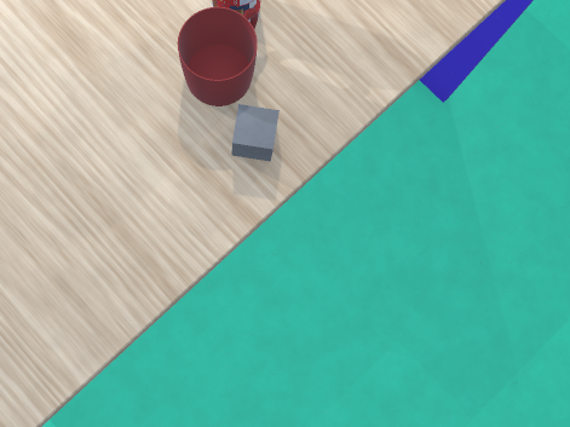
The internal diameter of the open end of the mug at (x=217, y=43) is 9.7 centimeters.
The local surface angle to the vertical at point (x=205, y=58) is 90°.
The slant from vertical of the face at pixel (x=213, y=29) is 2°.
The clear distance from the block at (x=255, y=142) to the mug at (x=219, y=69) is 2.0 centimeters.
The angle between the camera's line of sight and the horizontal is 77°.
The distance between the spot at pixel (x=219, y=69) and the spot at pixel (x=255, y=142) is 14.1 centimeters.
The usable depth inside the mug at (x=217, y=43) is 8.9 centimeters.
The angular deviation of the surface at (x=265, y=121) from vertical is 90°.
